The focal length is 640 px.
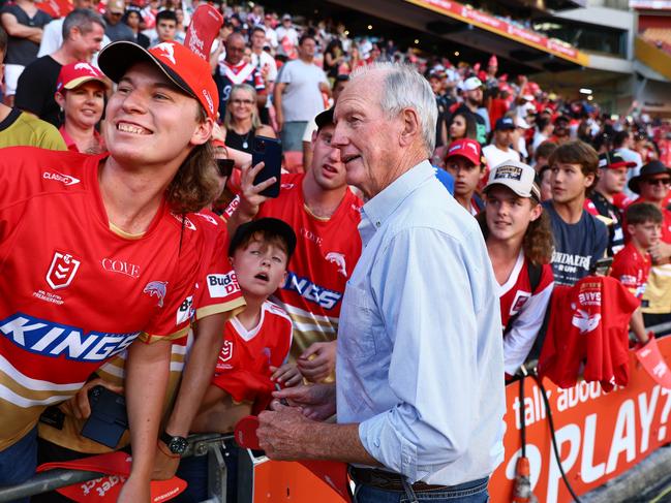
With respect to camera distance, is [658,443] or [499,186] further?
[658,443]

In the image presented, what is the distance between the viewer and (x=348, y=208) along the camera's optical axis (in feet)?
11.2

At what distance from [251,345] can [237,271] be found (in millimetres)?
360

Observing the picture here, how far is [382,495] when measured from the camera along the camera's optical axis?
74.0 inches

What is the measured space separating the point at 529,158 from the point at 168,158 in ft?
44.6

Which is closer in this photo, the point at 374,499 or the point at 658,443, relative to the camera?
the point at 374,499

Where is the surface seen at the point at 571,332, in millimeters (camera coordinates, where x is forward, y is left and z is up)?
(3773, -1391, -476)

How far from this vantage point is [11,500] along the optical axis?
6.19 feet

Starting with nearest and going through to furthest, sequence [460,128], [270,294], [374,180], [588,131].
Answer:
[374,180] → [270,294] → [460,128] → [588,131]

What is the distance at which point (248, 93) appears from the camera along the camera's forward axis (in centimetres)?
598

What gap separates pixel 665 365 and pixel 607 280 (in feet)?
3.94

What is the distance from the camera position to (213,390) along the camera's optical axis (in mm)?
2639

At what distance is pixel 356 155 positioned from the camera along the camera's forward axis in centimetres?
185

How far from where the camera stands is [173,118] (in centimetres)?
201

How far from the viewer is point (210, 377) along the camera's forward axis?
2477mm

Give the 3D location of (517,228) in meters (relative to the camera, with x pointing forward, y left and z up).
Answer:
(3.71, -1.06, 0.13)

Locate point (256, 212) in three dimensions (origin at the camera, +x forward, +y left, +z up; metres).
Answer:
(3.10, 0.38, 0.19)

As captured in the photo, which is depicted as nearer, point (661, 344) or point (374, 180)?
point (374, 180)

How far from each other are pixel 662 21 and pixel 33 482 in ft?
187

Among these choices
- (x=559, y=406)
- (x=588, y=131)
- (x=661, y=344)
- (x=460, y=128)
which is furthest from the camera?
(x=588, y=131)

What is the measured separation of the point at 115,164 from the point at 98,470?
985mm

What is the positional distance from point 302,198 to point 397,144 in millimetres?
1644

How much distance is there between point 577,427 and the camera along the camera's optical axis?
4176mm
